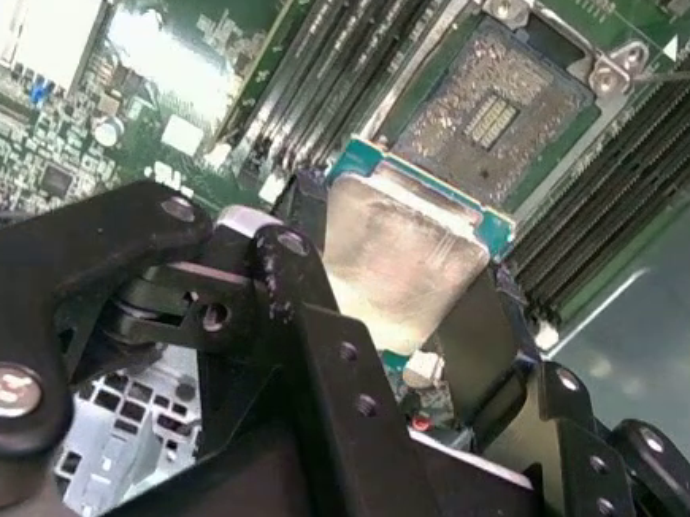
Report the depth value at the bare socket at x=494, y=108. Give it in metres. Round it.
Depth: 0.23 m.
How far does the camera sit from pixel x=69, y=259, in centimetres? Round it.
Depth: 8 cm.
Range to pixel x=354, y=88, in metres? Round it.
0.23 m, roughly.
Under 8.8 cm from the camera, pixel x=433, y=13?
no
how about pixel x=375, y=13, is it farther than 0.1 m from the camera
yes
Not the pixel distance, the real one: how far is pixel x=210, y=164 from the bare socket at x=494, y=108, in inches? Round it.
Around 4 in, point to point.
